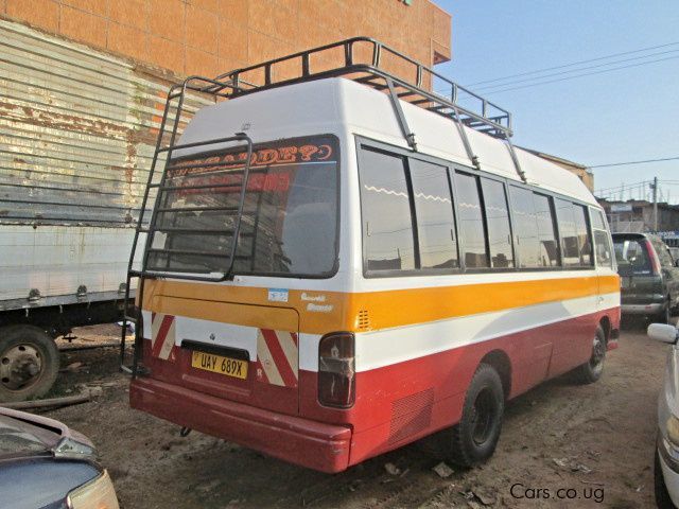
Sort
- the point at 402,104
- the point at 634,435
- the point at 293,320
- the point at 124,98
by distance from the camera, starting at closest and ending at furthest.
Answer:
1. the point at 293,320
2. the point at 402,104
3. the point at 634,435
4. the point at 124,98

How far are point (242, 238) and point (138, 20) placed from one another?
6.94 m

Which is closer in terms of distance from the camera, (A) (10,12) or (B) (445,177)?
(B) (445,177)

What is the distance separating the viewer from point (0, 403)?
515cm

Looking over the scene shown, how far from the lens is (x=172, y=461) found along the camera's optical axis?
4215mm

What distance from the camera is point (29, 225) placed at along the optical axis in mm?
5340

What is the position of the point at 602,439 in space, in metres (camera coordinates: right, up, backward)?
(2.39, -1.69, -4.77)

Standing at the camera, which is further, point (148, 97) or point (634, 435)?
point (148, 97)

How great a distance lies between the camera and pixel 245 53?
10594 millimetres

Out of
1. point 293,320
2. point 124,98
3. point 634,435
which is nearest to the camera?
point 293,320

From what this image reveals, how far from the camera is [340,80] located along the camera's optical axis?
323 cm

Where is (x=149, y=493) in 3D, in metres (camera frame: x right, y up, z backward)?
(-1.35, -1.70, -3.72)

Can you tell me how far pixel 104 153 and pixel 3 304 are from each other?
6.68 ft

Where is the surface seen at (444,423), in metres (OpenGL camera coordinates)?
(0.72, -1.17, -3.63)

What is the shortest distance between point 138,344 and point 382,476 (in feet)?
6.88

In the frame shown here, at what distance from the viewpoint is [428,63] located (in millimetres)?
16344

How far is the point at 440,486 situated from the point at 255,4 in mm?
10091

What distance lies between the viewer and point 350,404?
2869 mm

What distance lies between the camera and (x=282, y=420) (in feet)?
9.94

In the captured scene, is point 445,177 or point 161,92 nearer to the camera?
point 445,177

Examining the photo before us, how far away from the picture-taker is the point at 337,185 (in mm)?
3055

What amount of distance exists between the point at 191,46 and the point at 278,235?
7609 mm

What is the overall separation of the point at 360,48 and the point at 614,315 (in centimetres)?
977
